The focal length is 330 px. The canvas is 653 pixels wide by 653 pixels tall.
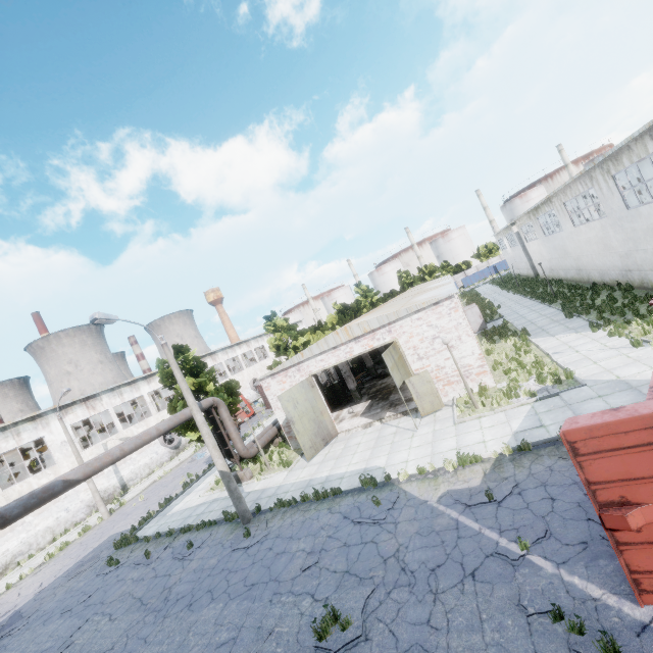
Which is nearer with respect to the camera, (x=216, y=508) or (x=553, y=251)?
(x=216, y=508)

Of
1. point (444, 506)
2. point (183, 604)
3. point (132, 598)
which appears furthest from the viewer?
point (132, 598)

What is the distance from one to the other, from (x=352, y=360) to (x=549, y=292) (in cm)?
1990

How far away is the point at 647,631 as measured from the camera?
16.1 feet

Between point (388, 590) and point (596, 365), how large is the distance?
12.2 m

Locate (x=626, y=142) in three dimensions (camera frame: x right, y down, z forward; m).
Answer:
(13.60, -8.33, 14.77)

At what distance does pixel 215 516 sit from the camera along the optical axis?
1627 cm

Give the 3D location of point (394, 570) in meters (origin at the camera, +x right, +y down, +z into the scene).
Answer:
(1.69, 6.10, 8.16)

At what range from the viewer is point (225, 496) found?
18312mm

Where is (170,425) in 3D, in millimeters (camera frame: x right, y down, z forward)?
(-7744, 4951, 16250)

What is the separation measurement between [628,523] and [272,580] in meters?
9.18

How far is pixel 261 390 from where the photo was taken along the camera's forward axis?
39.2 meters

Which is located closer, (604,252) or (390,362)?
(390,362)

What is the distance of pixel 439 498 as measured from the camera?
32.8ft

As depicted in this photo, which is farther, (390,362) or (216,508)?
(216,508)

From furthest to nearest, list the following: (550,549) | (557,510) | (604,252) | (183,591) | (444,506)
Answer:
(604,252), (183,591), (444,506), (557,510), (550,549)

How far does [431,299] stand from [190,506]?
18232 millimetres

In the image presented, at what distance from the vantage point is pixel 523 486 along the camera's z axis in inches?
351

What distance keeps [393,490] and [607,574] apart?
6.39m

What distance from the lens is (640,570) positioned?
5.16 m

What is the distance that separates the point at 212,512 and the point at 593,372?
18.7 metres

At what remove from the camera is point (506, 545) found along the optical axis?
7418mm

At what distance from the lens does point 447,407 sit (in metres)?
16.2
